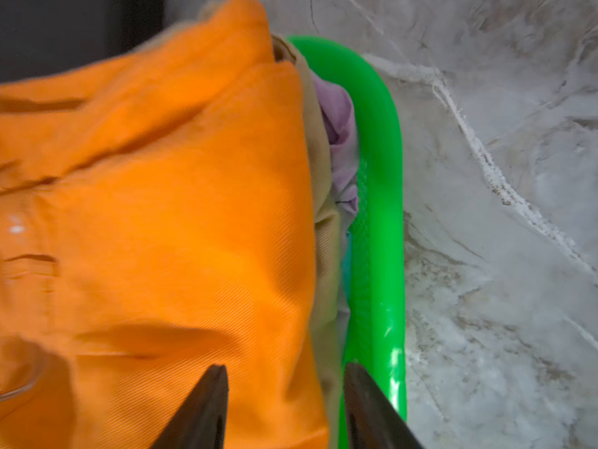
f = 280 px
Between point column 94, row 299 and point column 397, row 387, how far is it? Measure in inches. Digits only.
7.2

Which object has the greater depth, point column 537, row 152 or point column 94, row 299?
point column 537, row 152

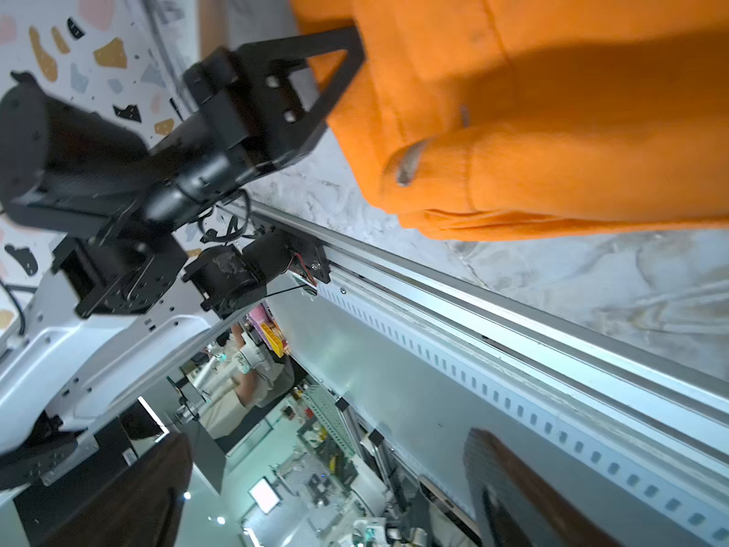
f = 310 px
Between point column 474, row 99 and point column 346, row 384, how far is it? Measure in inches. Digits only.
24.4

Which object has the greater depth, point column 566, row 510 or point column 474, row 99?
point column 474, row 99

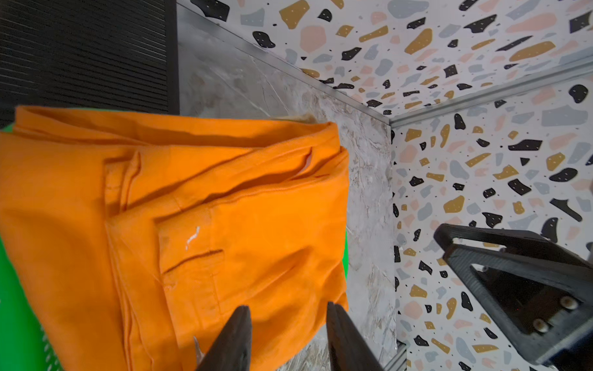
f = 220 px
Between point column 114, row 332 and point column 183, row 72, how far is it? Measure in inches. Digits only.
11.4

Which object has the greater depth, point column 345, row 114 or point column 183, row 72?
point column 345, row 114

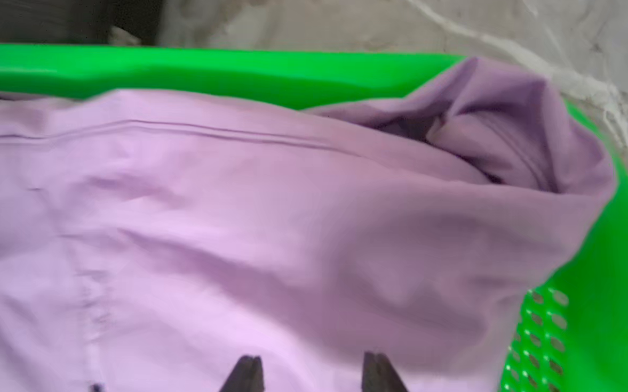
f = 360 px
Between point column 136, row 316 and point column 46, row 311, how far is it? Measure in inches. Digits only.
1.7

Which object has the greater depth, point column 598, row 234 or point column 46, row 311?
point column 46, row 311

